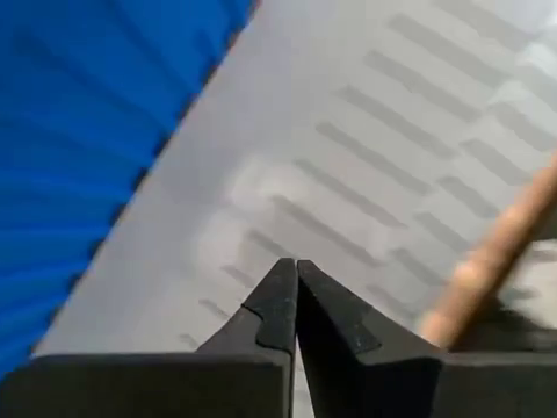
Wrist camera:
Q1. Depth estimate for point column 455, row 36, please. Answer in a sentence.
A1. Relative to the camera, point column 455, row 36 sits at a depth of 287 mm.

Q2. If I'm looking through this camera, how far away is point column 540, row 252? Answer in a sentence.
A2. The depth of point column 540, row 252 is 277 mm.

Q3. How far into the scene is point column 518, row 226, counting from the camera? Answer in a sentence.
A3. Point column 518, row 226 has a depth from the camera of 281 mm.

Q4. Compute the depth of point column 263, row 293 in camera coordinates. Answer in a sentence.
A4. From the viewpoint of this photo, point column 263, row 293 is 81 mm away.

